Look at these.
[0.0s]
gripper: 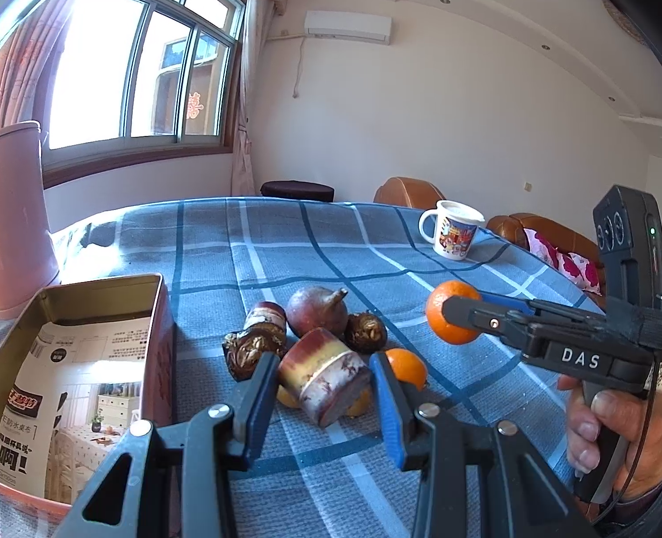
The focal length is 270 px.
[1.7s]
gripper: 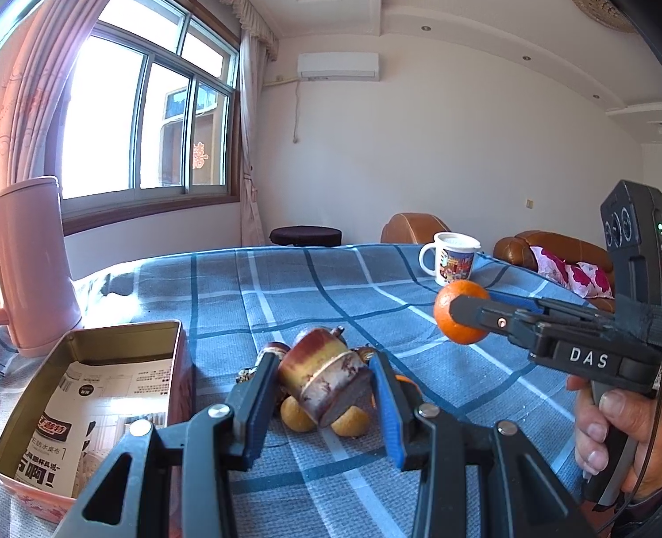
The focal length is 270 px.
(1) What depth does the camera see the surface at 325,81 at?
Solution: 221 centimetres, roughly.
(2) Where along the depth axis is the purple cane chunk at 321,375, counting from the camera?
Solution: That's 10 centimetres.
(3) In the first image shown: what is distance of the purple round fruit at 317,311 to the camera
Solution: Estimated at 20 centimetres.
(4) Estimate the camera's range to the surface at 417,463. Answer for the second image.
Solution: Roughly 6 centimetres.
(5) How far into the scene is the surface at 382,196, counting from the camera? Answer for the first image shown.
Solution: The depth is 185 centimetres.
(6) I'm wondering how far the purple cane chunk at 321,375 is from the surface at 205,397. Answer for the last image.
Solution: It's about 16 centimetres.
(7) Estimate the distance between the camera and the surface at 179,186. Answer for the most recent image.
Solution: It's about 158 centimetres away.
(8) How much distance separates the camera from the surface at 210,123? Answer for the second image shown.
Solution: Roughly 187 centimetres.
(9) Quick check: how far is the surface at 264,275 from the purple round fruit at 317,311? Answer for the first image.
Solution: I get 14 centimetres.
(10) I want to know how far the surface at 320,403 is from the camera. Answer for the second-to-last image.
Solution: 9 centimetres from the camera.
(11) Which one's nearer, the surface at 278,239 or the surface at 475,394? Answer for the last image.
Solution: The surface at 475,394 is in front.
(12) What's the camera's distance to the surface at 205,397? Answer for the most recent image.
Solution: Approximately 20 centimetres.
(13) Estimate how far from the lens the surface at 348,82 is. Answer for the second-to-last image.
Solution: The depth is 206 centimetres.
